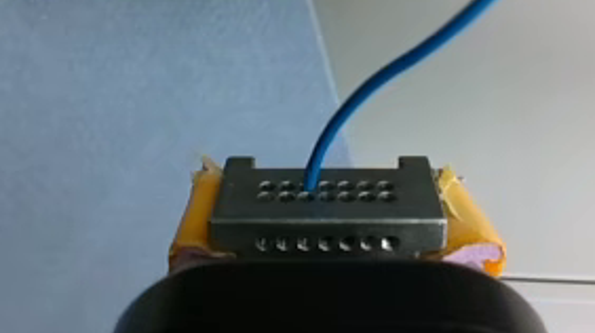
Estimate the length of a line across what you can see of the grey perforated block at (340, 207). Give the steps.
Actual size ≈ 4.0 cm
Opposite edges: (214, 207), (442, 207)
Size in pixels = 442 - 214 = 228 px
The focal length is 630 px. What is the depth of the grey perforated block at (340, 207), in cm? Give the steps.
Depth = focal length · actual size / size in pixels = 630 · 4.0 / 228 = 11.1 cm
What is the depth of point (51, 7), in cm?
39.9
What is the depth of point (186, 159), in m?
0.54
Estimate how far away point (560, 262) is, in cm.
67.2
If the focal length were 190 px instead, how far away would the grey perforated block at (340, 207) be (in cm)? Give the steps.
Depth = focal length · actual size / size in pixels = 190 · 4.0 / 228 = 3.3 cm
